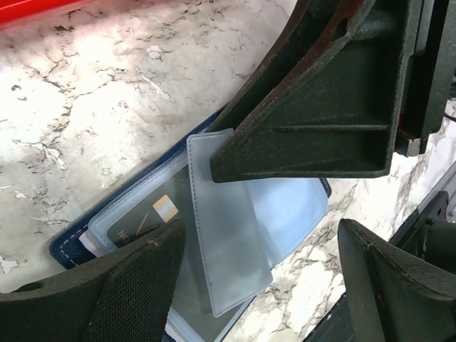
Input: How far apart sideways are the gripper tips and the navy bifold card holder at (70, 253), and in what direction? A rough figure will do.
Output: Looks like 8 centimetres left.
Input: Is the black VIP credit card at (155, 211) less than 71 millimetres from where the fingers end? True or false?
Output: True
